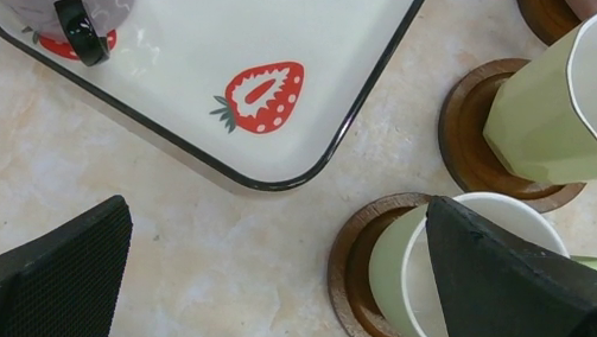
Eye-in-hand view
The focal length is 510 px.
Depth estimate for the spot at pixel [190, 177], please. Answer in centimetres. 33.9
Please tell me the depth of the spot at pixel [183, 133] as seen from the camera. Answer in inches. 13.4
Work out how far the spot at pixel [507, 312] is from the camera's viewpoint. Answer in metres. 0.101
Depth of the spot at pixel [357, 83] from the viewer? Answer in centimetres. 35.6
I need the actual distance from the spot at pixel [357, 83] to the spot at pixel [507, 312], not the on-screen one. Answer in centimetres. 27.0
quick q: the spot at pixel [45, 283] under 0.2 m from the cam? yes
